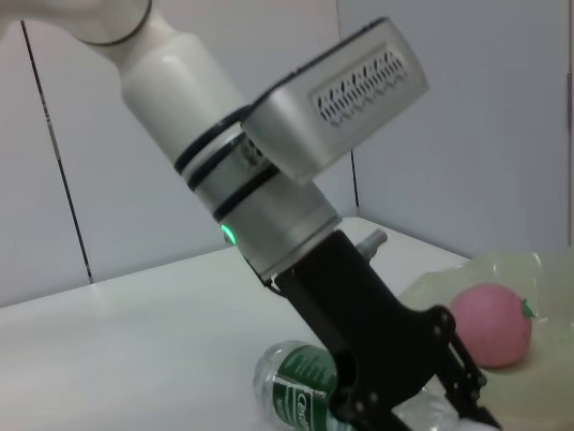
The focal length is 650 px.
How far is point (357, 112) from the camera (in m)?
0.300
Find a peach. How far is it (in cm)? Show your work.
Position in the image: (491, 325)
Edge pixels: (477, 285), (510, 365)
Size in pixels = √((510 − 477)² + (365 − 285)²) = 87 px
Physical size ≈ 6.5 cm
Distance from the camera = focal length × physical size ÷ size in pixels = 650 × 6.5 ÷ 87 = 48.6 cm
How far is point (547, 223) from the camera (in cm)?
61.1
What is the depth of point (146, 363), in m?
0.622
